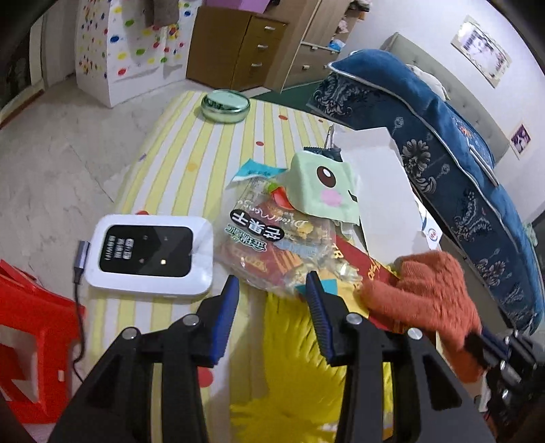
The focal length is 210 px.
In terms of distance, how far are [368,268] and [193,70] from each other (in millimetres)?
1597

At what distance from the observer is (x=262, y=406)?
86mm

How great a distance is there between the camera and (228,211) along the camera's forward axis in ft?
0.587

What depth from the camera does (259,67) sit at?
3.656 feet

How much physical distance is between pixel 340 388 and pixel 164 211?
17.9 centimetres

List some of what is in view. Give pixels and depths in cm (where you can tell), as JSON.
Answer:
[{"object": "red stool", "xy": [57, 335]}, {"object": "green cloth", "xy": [323, 183], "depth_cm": 19.0}, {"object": "snack wrapper", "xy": [272, 234], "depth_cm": 15.0}]

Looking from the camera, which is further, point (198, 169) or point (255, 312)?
point (198, 169)

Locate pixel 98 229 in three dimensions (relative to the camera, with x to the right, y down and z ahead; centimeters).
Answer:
(-13.0, -0.1, 11.8)

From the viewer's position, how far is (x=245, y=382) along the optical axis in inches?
4.43

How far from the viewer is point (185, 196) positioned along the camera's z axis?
0.569 feet

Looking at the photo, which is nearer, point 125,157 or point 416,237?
point 416,237

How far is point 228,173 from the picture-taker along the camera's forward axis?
20.2 cm

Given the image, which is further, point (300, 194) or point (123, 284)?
point (300, 194)

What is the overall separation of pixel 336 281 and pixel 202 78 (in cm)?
153.1

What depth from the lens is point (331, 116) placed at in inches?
19.91

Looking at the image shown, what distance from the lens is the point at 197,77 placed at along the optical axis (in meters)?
1.105

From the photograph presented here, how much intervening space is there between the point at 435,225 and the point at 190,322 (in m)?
0.288

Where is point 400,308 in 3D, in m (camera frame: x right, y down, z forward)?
(0.088, 0.053, 0.116)
